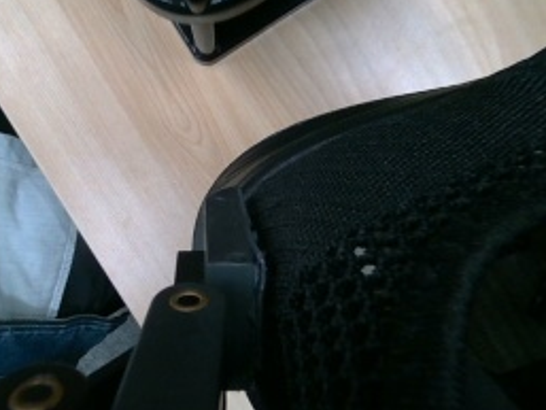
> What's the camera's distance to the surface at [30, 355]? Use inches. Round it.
About 17in.
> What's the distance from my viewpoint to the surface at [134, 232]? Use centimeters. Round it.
Depth: 36cm.
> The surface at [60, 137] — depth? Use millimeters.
Roughly 347mm from the viewpoint.
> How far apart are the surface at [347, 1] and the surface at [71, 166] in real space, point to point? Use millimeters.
Around 251mm, point to point.
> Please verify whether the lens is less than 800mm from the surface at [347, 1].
yes
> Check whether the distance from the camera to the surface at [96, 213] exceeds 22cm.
yes
